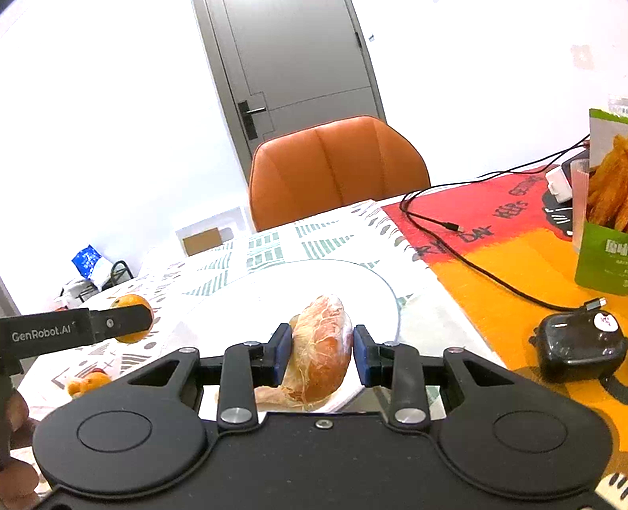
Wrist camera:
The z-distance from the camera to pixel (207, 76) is 138.1cm.
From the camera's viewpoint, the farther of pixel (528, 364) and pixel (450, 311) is pixel (450, 311).
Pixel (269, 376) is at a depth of 9.0cm.
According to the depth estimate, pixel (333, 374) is 11.0cm from the camera.
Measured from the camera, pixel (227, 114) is 149.0cm away.
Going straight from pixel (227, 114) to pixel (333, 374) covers 169.0cm.
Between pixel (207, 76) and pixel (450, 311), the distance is 172.7cm.
